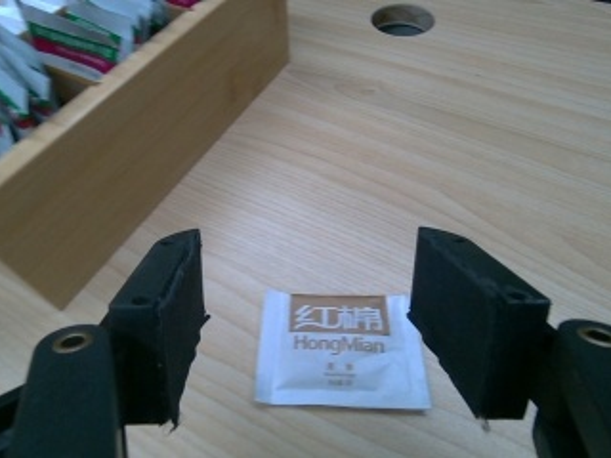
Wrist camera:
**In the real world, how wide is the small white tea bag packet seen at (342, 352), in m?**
0.048 m

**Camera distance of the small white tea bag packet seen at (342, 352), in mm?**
181 mm

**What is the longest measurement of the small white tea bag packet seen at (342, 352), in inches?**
2.8 in

